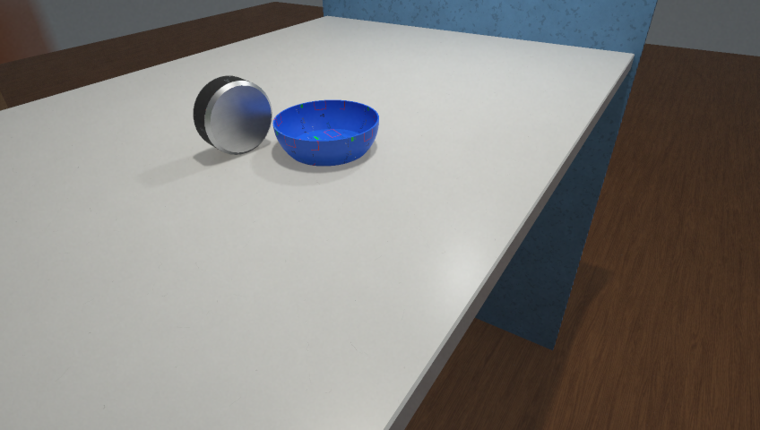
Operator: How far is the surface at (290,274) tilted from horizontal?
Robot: 0°
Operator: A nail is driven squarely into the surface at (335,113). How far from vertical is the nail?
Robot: 73°
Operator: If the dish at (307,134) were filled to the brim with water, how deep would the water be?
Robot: 3.4 cm
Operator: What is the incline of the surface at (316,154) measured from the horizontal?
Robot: 72°
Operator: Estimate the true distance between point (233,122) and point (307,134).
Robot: 9.8 cm
